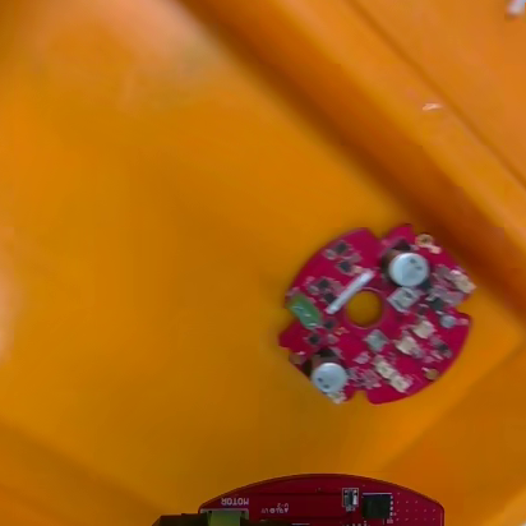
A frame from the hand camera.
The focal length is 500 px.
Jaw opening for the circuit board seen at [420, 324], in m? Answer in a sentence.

I'd say 0.09 m.

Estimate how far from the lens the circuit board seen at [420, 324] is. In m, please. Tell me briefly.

Maybe 0.24 m.

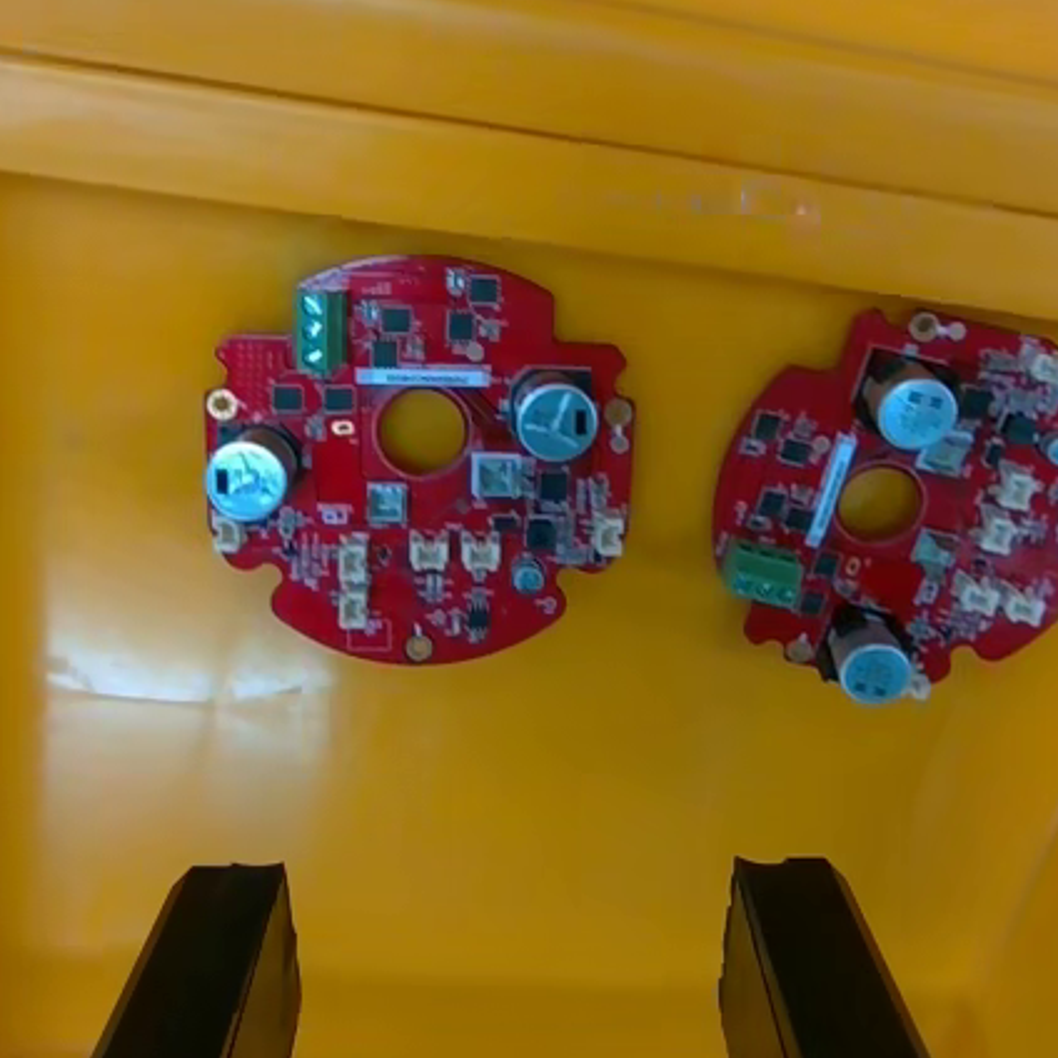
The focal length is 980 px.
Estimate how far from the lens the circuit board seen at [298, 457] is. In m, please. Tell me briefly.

Maybe 0.21 m.

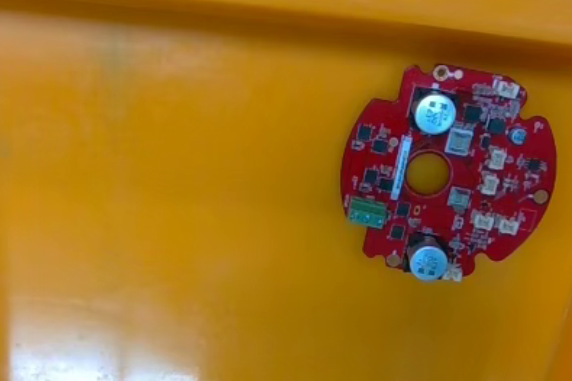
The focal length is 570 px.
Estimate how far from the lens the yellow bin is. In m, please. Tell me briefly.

Maybe 0.23 m.

